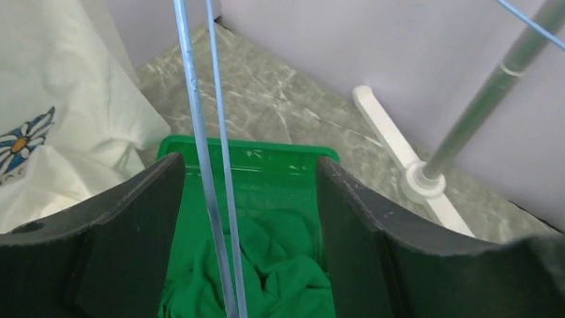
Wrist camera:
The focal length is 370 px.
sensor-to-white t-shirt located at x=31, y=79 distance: 32.7 cm
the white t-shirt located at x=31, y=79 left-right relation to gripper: left
